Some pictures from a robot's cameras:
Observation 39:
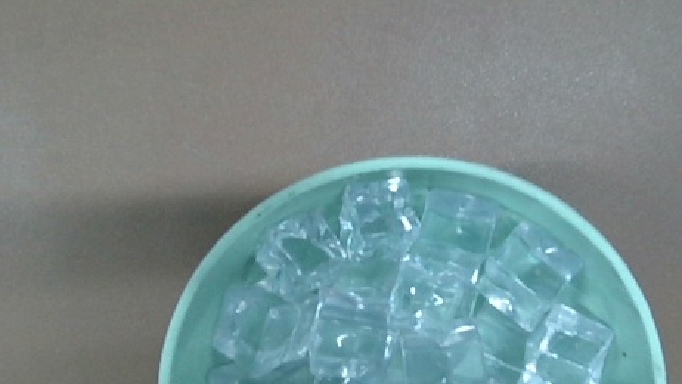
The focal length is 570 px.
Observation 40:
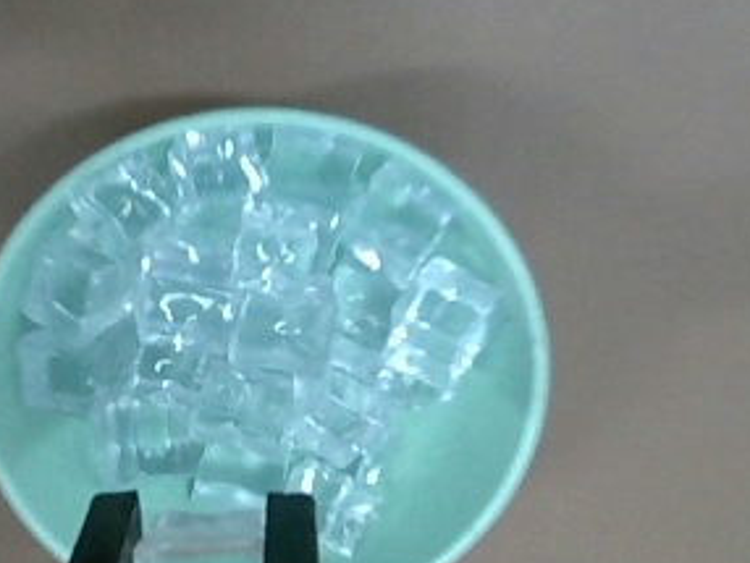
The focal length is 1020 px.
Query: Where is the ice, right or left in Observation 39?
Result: right
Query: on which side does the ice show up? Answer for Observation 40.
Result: left
